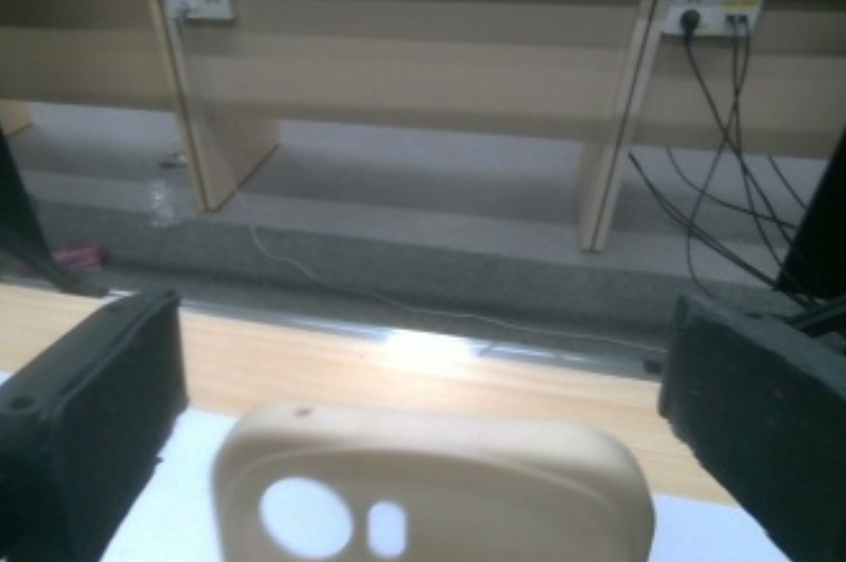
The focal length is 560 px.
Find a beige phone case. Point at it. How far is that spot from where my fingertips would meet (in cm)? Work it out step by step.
Where the fingertips would meet: pixel (414, 308), depth ≈ 11.2 cm
Beige phone case: pixel (364, 494), depth ≈ 10.0 cm
Ahead = object depth − fingertip depth = 10.0 − 11.2 = -1.2 cm
Right of the fingertips ≈ -1.0 cm
Down from the fingertips ≈ 3.3 cm
Distance = √(ahead² + right² + down²) = √((-1.2)² + (-1.0)² + 3.3²) = 3.7 cm
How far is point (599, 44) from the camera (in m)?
1.299
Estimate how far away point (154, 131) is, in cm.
239.5
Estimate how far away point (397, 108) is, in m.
1.515
